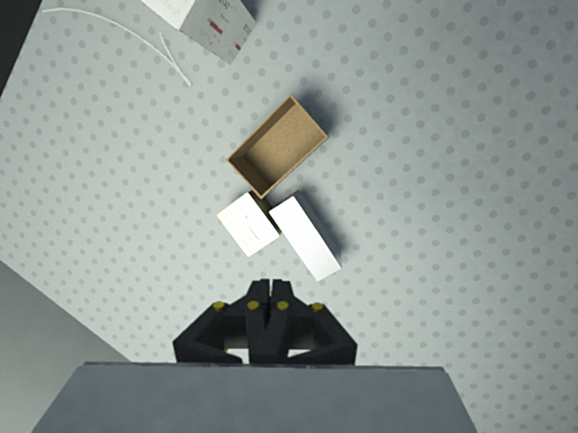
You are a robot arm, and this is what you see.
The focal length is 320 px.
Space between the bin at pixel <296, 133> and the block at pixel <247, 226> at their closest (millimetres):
11 mm
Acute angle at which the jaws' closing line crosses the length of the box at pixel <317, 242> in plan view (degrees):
55°
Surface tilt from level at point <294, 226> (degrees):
0°
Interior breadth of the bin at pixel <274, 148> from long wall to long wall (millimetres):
57 mm
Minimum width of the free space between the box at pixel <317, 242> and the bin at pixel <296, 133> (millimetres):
19 mm
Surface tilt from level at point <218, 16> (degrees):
90°
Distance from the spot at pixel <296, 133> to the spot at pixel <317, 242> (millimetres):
141 mm
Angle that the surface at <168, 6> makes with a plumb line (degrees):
90°
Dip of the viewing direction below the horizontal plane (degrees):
73°
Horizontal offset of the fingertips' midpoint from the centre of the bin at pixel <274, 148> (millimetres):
76 mm
